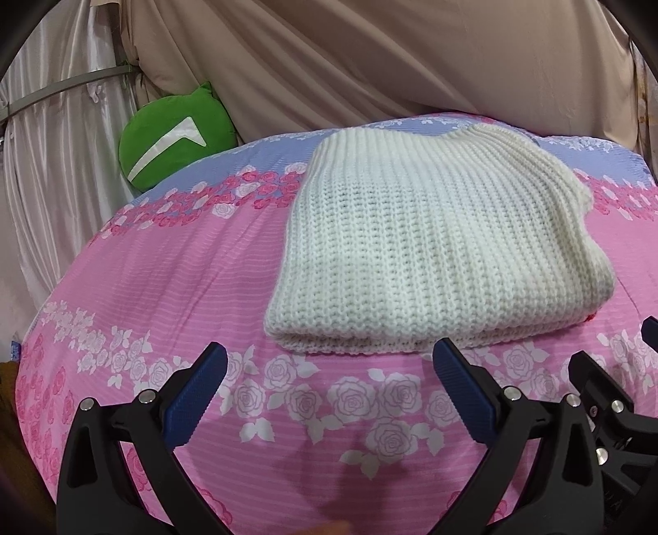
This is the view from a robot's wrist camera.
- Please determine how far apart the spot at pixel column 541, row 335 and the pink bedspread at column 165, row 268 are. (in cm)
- 34.1 cm
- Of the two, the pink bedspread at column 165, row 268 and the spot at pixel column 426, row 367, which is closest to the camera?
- the spot at pixel column 426, row 367
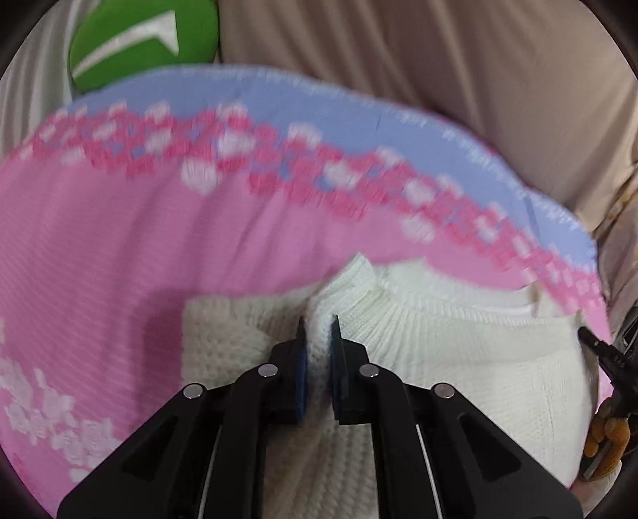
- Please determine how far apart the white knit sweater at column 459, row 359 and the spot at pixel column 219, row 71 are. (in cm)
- 45.0 cm
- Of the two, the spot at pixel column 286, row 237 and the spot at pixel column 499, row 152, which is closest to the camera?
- the spot at pixel column 286, row 237
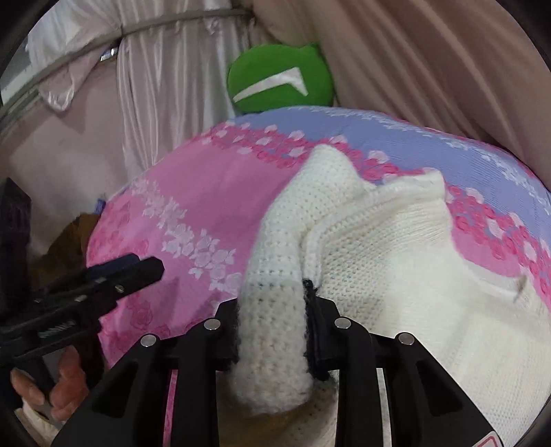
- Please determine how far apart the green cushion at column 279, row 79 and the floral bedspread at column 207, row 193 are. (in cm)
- 45.4 cm
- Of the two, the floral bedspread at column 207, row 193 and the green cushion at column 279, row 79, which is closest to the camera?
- the floral bedspread
